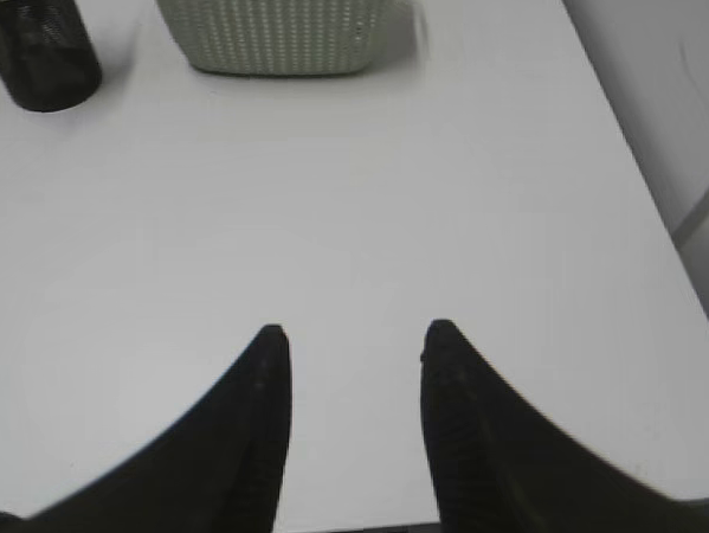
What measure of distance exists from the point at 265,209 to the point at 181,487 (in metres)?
0.362

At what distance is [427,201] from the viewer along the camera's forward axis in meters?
0.424

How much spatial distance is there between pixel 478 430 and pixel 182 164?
0.406m

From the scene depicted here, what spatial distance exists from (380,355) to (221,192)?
0.571ft

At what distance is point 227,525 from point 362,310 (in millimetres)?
309

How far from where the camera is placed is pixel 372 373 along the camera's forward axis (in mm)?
350

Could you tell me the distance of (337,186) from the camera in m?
0.432

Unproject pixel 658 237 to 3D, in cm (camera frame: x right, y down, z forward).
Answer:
(21.2, -2.0, 40.4)

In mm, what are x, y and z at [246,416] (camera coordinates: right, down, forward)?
(-15, 21, 84)

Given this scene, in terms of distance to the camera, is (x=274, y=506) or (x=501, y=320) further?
(x=501, y=320)

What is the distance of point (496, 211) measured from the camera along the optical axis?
0.418 meters

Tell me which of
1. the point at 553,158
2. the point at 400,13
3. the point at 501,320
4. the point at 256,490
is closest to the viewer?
the point at 256,490

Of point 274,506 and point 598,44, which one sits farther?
point 598,44

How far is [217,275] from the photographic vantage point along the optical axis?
1.273 feet

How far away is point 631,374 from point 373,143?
0.809 feet

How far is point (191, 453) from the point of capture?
7.5 centimetres

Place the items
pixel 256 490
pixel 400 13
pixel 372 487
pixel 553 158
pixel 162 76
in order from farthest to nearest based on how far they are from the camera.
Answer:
pixel 400 13, pixel 162 76, pixel 553 158, pixel 372 487, pixel 256 490

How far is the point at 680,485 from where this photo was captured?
12.44 inches

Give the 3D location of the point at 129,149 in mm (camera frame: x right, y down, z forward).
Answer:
(-174, -91, 453)

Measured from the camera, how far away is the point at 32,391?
0.345m

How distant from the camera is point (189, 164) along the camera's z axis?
0.445 meters

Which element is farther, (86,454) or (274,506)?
(86,454)

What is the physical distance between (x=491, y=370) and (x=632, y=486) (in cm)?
3.3
